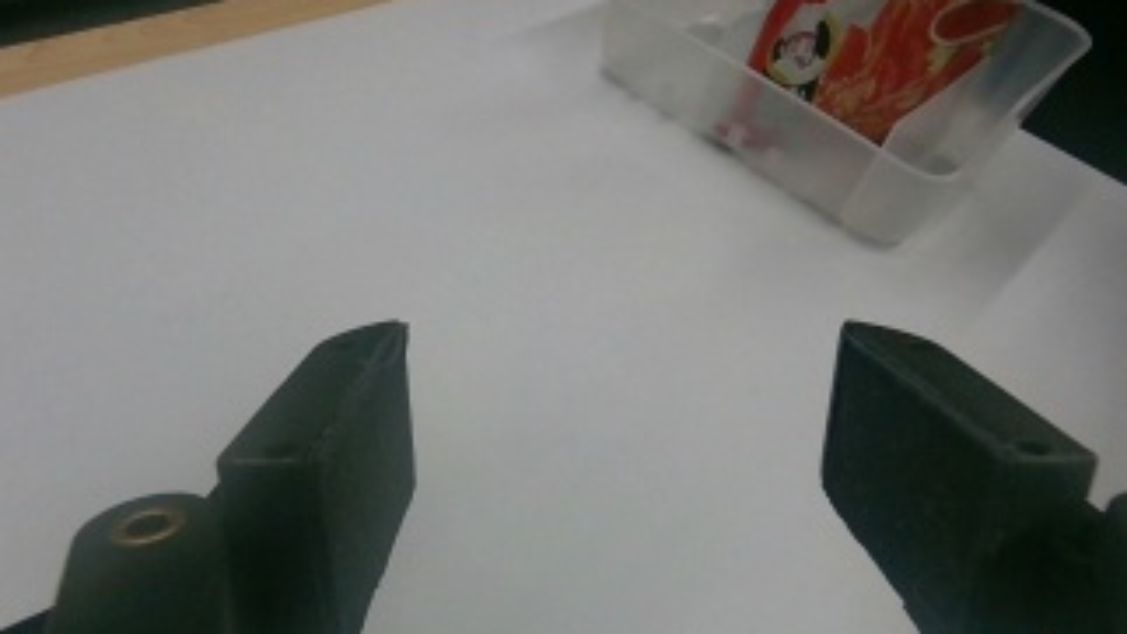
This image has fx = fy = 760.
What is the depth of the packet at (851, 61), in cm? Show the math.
True size ≈ 12.1 cm
Opposite edges: (750, 61), (978, 61)
Size in pixels = 978 − 750 = 228 px
Depth = focal length × true size ÷ size in pixels = 760 × 12.1 ÷ 228 = 40.3 cm
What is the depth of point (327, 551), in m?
0.076
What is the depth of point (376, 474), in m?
0.090
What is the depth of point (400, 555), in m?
0.250
